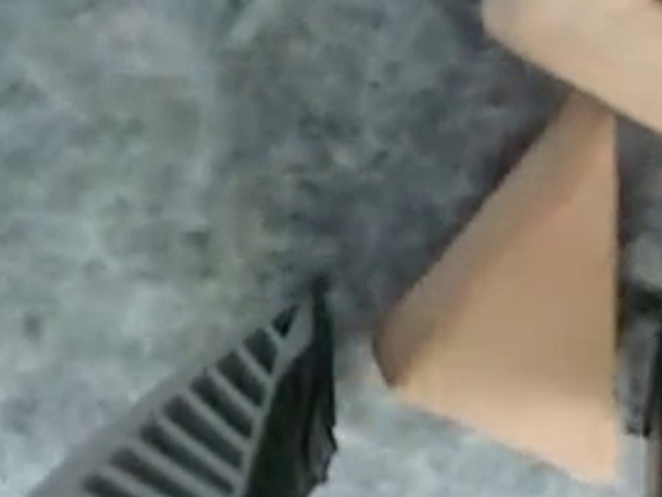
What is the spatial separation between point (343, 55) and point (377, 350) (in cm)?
3.3

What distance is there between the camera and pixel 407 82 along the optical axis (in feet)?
0.33

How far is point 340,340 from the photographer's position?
116mm

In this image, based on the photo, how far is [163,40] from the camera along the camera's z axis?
95 millimetres

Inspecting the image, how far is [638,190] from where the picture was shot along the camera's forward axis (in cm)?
11.0

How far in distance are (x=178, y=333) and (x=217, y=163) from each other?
20 millimetres

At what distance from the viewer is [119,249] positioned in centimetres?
10.7

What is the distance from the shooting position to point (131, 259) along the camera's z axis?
4.23 inches

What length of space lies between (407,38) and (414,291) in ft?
0.09

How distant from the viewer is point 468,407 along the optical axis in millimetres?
112

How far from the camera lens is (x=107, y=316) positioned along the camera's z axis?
0.363 ft

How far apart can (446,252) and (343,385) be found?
0.064 feet

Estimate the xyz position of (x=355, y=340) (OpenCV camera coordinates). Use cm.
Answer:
(0.3, 1.0, 11.6)

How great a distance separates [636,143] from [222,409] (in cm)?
4.7

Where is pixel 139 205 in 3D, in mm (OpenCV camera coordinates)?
(-17, -4, 104)

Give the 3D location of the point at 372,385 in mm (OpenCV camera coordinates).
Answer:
(4, 14, 119)

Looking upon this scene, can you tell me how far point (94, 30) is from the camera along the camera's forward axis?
9.5cm
